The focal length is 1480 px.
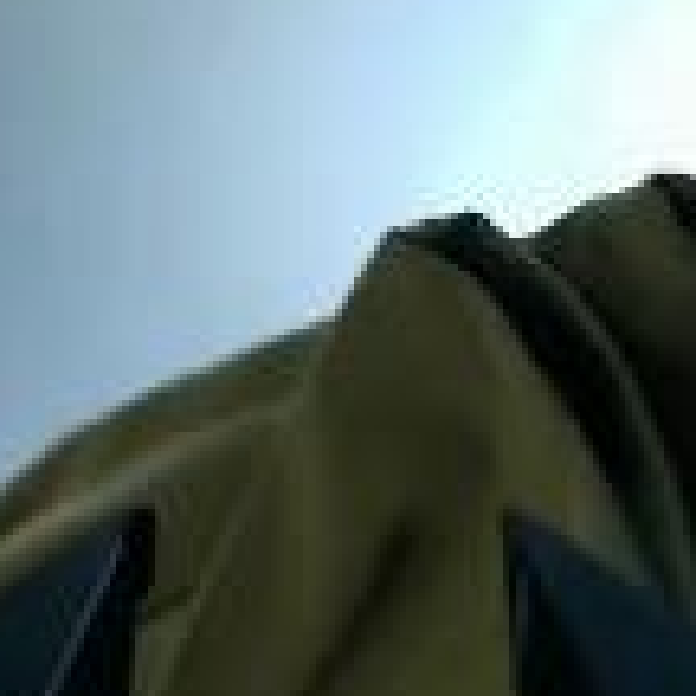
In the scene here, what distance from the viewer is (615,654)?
12.9 cm

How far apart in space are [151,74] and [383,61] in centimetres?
6.9

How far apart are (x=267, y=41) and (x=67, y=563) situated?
0.232m

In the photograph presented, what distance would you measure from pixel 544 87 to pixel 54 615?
0.212 metres

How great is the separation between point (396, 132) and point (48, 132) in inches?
4.28

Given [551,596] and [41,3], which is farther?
[41,3]

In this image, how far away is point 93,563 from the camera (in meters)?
0.145

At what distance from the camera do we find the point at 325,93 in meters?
0.346

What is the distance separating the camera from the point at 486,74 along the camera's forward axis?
0.324 m

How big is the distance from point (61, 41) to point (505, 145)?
0.449 ft

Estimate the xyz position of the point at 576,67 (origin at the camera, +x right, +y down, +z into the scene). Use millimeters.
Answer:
(48, -59, 313)

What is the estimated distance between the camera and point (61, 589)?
13.8 cm

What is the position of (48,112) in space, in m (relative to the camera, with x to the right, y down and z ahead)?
(-0.080, -0.063, 0.394)

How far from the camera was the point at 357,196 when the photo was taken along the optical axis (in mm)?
340

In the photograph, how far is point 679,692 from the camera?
4.77 inches

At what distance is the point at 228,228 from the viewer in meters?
0.360

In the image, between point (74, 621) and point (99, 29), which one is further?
point (99, 29)

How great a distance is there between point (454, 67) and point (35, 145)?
128 mm

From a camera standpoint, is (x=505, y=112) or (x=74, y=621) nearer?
(x=74, y=621)

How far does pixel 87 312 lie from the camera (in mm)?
387

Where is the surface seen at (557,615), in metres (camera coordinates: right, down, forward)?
(0.020, 0.025, 0.140)
